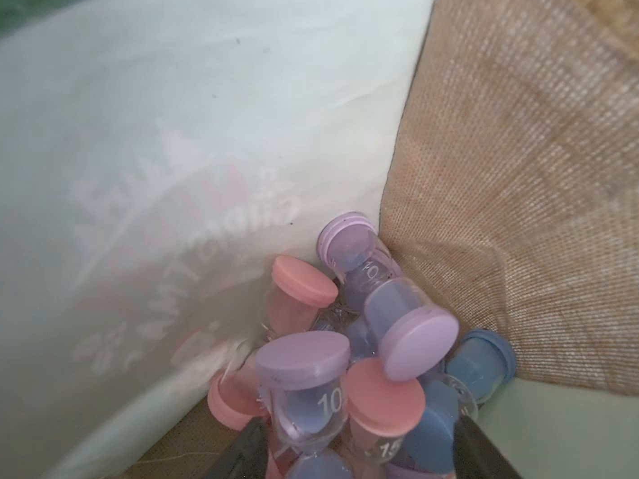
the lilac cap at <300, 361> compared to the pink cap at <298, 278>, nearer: The lilac cap.
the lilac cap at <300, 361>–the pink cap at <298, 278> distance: 4.6 cm.
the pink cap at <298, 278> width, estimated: 2.0 cm.
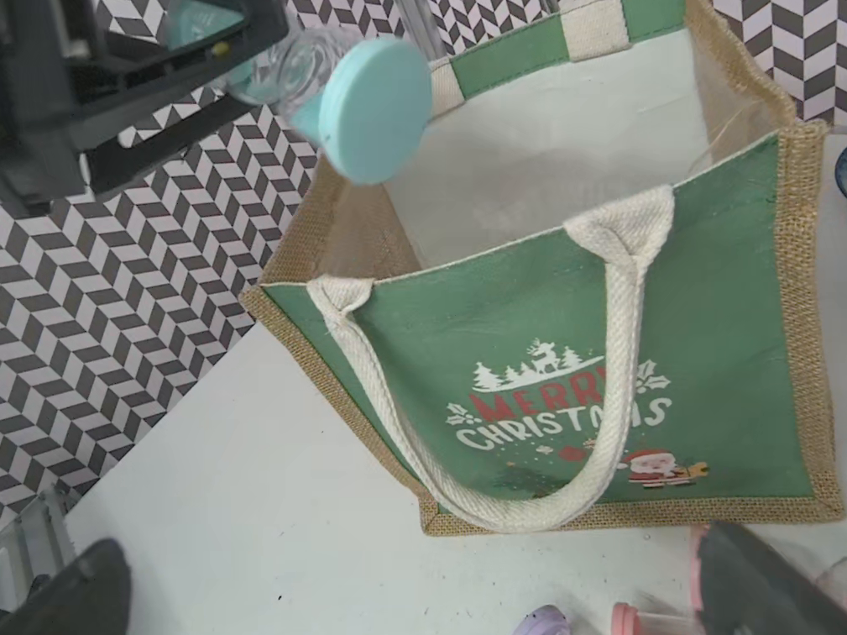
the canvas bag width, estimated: 23.6 cm.
